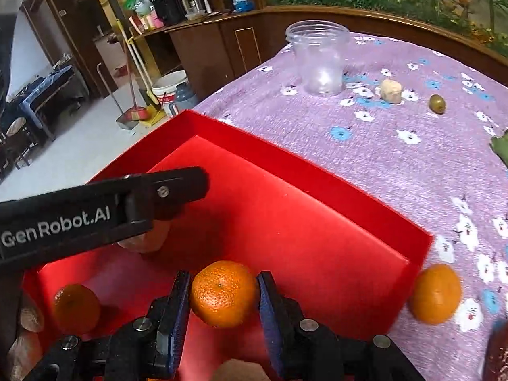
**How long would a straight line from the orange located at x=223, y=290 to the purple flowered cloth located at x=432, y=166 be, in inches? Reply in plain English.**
A string stretched from the orange located at x=223, y=290 to the purple flowered cloth located at x=432, y=166 would measure 8.4in.

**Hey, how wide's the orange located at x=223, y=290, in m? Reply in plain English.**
To fit around the orange located at x=223, y=290, the fingers should spread 0.031m.

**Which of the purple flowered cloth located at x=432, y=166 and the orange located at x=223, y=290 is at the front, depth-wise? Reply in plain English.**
Checking the purple flowered cloth located at x=432, y=166 against the orange located at x=223, y=290, the one with less depth is the orange.

